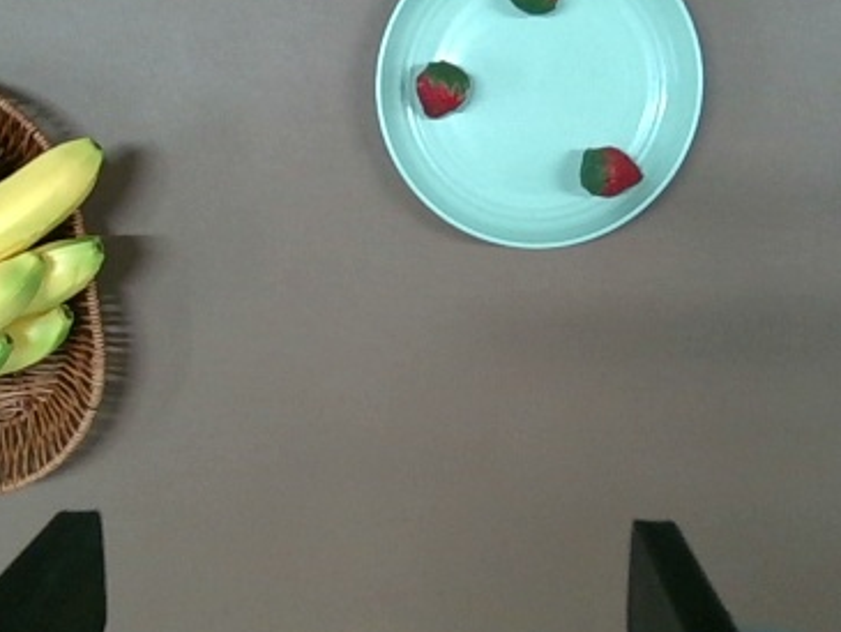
The lateral offset of the plate at [604, 72] from the gripper fingertips is 12.3 cm to the right.
Distance from the claw tips to the red strawberry at [609, 171] is estimated at 41.3 cm.
Only counting the approach direction, the plate at [604, 72] is forward of the fingertip plane by 41.0 cm.
The up/down move of the end effector in its own frame that lines it up with the plate at [604, 72] is 12.8 cm up.
